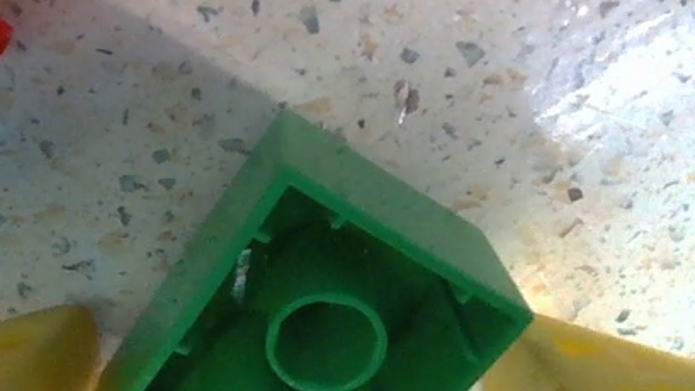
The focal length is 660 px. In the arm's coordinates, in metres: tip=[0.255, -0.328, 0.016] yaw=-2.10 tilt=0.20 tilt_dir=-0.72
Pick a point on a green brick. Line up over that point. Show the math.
Green brick: at (305, 357)
Where the gripper would land: (287, 344)
Gap right in the picture: about 0.002 m
Gap up in the picture: about 0.009 m
Picture right, in the arm's axes = (cos(yaw), sin(yaw)) = (cos(-2.10), sin(-2.10)) = (-0.505, -0.863)
Picture up, in the arm's axes = (-sin(yaw), cos(yaw)) = (0.863, -0.505)
Move = gap right * picture right + gap up * picture up = 0.002 * (-0.505, -0.863) + 0.009 * (0.863, -0.505) = (0.007, -0.006) m
Goal = tip + move = (0.255, -0.328) + (0.007, -0.006) = (0.262, -0.334) m
Distance to move = sqrt(0.007^2 + (-0.006)^2) = 0.009 m
Lined up before moving (within 0.02 m)? 0.009 < 0.02, so yes
